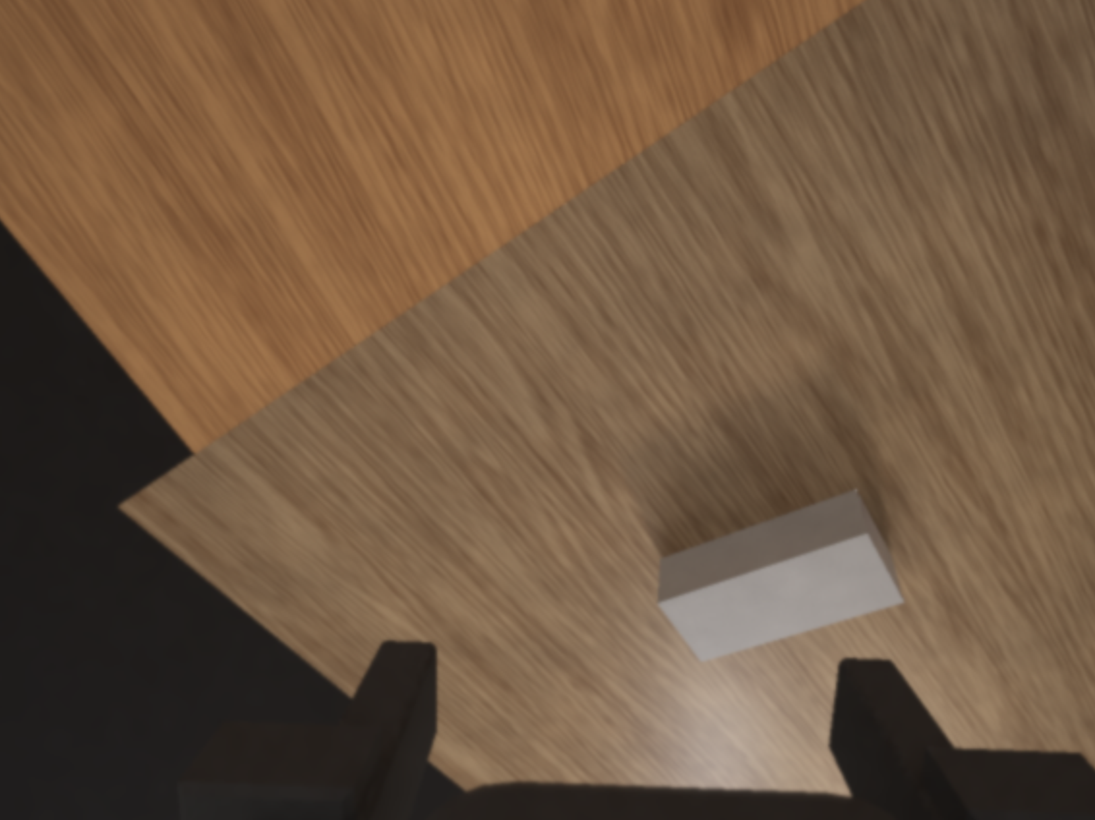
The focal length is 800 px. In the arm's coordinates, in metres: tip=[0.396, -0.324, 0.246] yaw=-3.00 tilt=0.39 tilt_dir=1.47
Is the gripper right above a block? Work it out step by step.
Block: at (778, 579)
Spot straight below the gripper: (669, 292)
Error right in the picture ≈ 0.050 m
Error up in the picture ≈ -0.101 m
Picture right, in the arm's axes = (cos(yaw), sin(yaw)) = (cos(-3.00), sin(-3.00)) = (-0.990, -0.141)
Picture up, in the arm's axes = (-sin(yaw), cos(yaw)) = (0.141, -0.990)
Move = error right × picture right + error up × picture up = 0.050 × (-0.990, -0.141) + (-0.101) × (0.141, -0.990) = (-0.064, 0.093) m
New position = tip + move = (0.396, -0.324) + (-0.064, 0.093) = (0.332, -0.231) m
Distance to move = √((-0.064)² + 0.093²) = 0.113 m
Lined up (within 0.02 m)? 0.113 ≥ 0.02, so no
